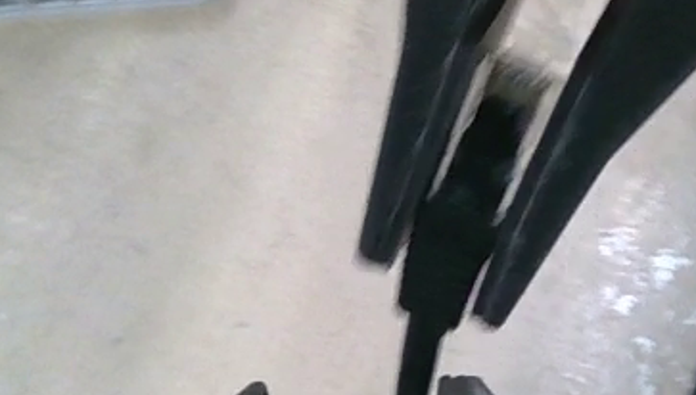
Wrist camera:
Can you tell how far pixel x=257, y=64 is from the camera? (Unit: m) Pixel x=257, y=64 sits about 0.334 meters away.
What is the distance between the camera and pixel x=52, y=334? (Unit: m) Roughly 0.306 meters.
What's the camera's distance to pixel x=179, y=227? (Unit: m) Looks like 0.318 meters.
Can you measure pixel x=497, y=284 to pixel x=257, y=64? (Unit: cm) About 23.1 centimeters, straight-line.
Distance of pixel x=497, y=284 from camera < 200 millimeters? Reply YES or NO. YES.
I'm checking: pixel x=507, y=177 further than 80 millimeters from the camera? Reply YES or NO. YES.
